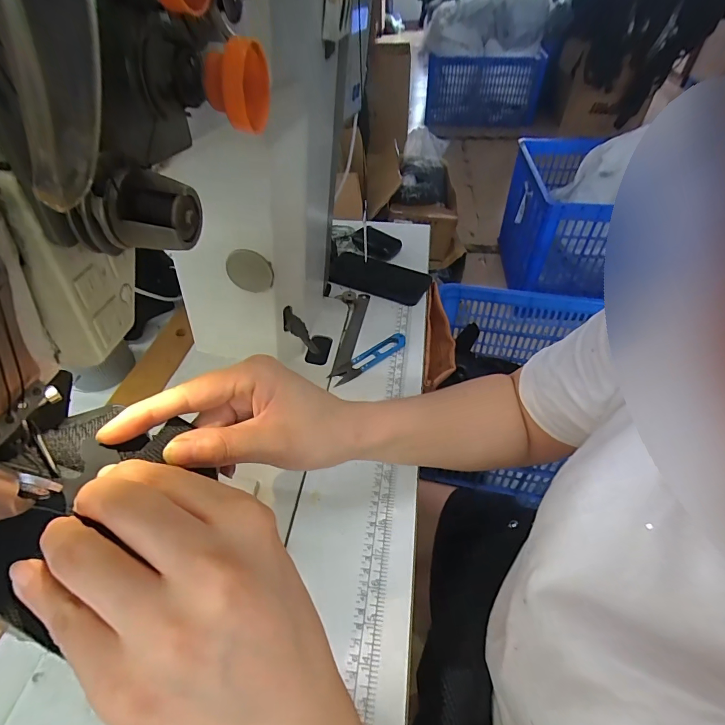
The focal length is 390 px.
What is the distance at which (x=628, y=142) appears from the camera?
5.316 ft

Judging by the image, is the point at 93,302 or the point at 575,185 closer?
the point at 93,302

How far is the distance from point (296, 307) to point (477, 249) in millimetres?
1882

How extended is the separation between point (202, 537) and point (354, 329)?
1.405 ft

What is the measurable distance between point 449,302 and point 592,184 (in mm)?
1242

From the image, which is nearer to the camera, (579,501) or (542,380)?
(579,501)

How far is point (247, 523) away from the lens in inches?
5.68

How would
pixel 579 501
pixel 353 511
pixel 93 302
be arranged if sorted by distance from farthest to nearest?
pixel 353 511
pixel 579 501
pixel 93 302

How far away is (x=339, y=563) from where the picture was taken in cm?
33.6

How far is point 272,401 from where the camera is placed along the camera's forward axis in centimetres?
22.2

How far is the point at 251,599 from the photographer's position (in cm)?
13.5

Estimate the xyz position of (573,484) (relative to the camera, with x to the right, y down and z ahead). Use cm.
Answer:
(13.4, 7.7, 24.9)

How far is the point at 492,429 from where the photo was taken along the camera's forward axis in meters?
0.354

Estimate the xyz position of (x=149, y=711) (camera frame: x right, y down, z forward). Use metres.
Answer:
(-0.066, 0.108, 0.121)

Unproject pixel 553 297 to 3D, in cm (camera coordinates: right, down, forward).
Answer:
(43.1, -14.6, 88.5)

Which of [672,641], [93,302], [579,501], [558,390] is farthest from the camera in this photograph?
[558,390]

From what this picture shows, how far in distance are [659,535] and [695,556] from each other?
0.016m

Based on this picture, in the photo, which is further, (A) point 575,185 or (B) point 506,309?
(A) point 575,185

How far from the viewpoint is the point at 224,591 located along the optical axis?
128 mm

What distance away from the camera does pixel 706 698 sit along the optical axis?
5.77 inches

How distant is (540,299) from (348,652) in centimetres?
80.7

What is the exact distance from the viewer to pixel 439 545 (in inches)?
19.89

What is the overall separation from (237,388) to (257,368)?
1.6cm
